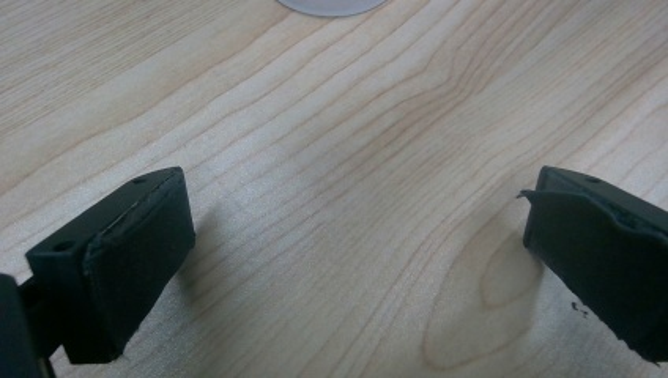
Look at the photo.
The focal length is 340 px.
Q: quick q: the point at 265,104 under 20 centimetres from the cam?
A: yes
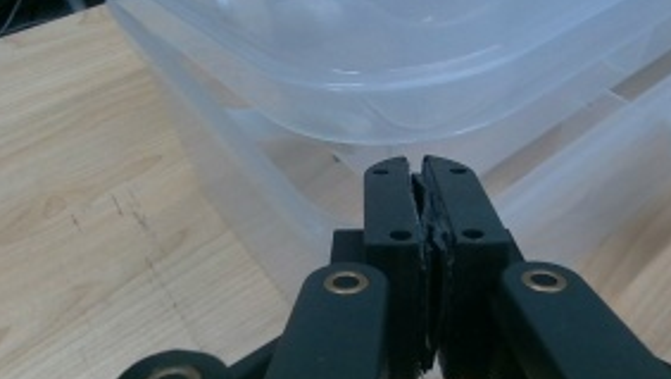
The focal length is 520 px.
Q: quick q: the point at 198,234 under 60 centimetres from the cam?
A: yes
